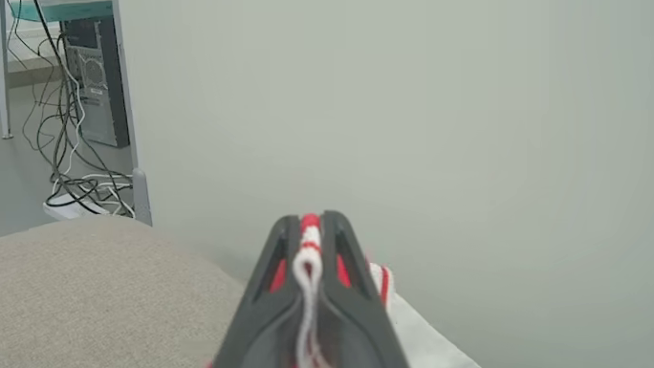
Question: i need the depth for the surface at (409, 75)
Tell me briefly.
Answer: The surface at (409, 75) is at a depth of 22.0 inches.

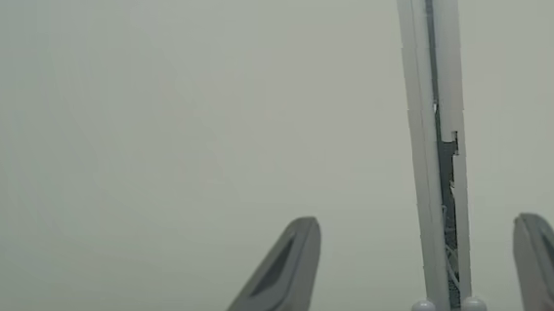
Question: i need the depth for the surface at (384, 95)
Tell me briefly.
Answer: The surface at (384, 95) is at a depth of 25.8 inches.

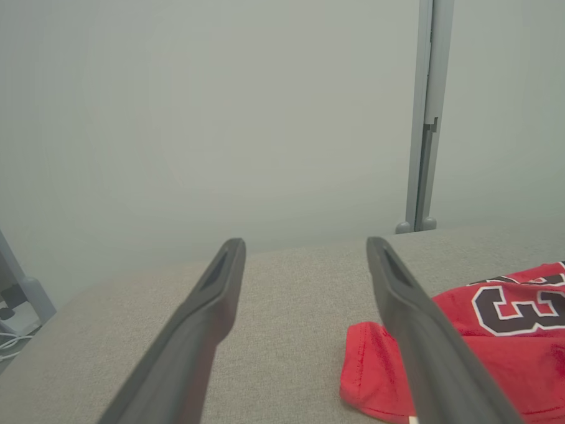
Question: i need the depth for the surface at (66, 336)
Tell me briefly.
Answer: The surface at (66, 336) is at a depth of 14.8 inches.

